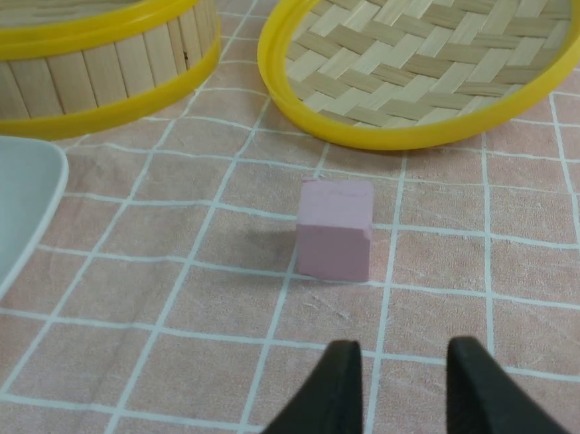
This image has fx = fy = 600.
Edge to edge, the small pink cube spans 3.4 centimeters.
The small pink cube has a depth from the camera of 27.7 centimeters.
